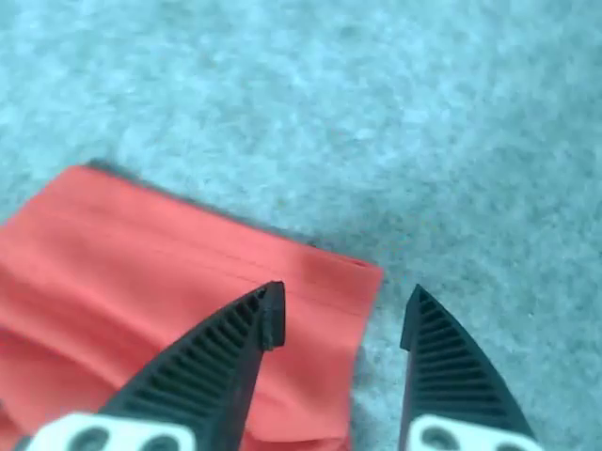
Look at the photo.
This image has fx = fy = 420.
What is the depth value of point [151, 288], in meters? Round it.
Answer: I'd say 0.14 meters.
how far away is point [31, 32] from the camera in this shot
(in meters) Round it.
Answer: It's 0.13 meters away.
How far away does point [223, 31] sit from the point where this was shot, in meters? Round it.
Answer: Looks like 0.13 meters.
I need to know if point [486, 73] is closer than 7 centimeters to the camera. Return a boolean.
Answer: False
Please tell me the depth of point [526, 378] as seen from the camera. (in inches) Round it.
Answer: That's 6 inches.
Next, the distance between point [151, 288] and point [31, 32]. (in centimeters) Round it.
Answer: Roughly 9 centimeters in a straight line.
